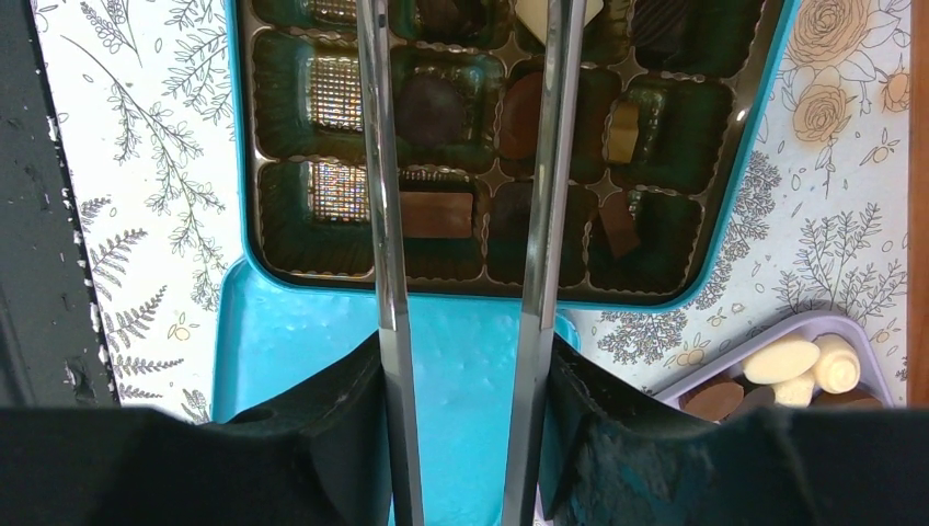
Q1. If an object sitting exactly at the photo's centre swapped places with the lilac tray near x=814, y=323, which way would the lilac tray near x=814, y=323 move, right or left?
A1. Left.

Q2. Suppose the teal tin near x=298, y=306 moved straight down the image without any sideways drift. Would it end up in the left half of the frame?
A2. Yes.

